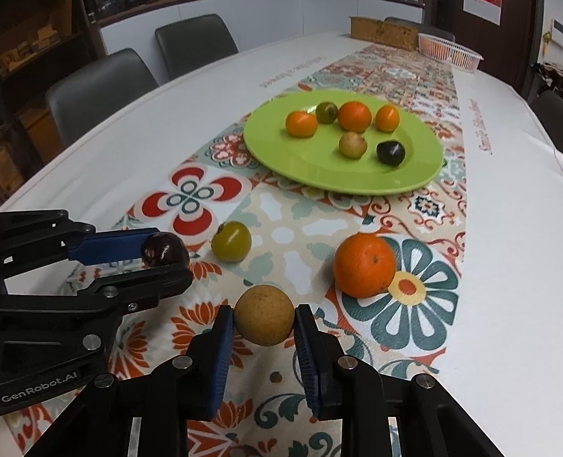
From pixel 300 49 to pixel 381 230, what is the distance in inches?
26.68

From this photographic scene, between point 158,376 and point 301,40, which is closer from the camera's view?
point 158,376

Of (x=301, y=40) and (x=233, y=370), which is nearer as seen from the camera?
(x=233, y=370)

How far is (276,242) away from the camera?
0.645ft

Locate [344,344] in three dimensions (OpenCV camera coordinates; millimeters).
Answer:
(39, 68, 145)

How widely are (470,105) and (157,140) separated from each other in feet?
1.905

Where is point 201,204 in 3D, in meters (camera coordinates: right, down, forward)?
(-0.070, -0.022, 0.227)

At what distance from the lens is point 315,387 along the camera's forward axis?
0.069 meters

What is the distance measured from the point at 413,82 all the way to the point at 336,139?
0.359 metres

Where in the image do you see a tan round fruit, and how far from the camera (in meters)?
[265,313], 0.104 meters

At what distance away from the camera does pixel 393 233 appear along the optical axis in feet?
0.649

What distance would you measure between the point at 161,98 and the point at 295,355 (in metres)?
0.501

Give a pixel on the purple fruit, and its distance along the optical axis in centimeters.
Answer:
(164, 249), 12.6 centimeters

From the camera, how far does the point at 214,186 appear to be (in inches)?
9.55

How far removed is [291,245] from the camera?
7.66 inches

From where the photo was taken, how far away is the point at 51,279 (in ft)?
0.587

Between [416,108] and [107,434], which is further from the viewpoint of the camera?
[416,108]

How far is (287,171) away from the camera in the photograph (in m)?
0.217

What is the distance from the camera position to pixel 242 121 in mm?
329
